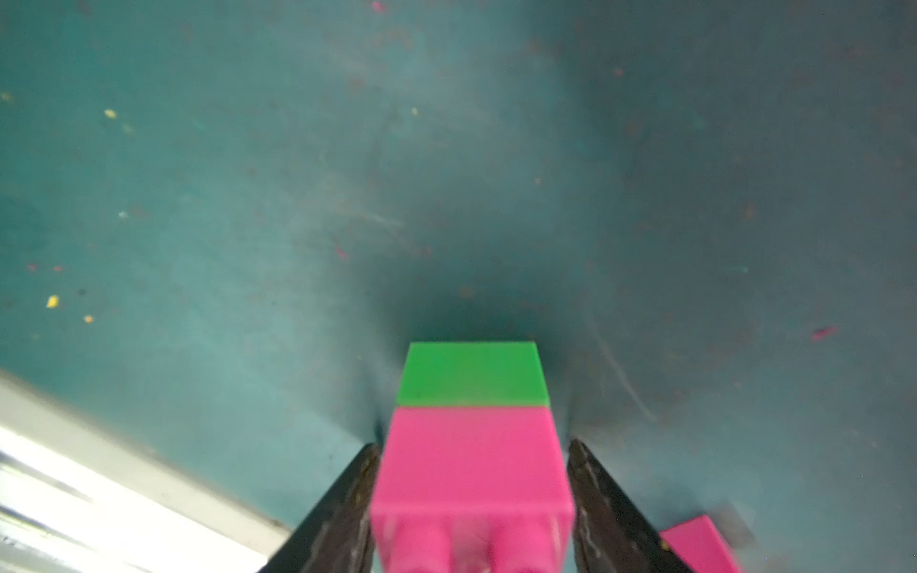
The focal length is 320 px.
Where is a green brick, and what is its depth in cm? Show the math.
Location: (471, 375)
Edges: (402, 374), (543, 374)
Span in the image = 543 - 402 = 141 px
Actual span: about 3.2 cm
Distance from the camera = focal length * actual span / span in the image = 320 * 3.2 / 141 = 7.3 cm
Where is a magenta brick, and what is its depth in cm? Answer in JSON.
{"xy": [471, 472], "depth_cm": 5.7}
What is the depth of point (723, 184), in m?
0.07
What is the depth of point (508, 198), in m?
0.07
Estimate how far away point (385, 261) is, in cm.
7.4
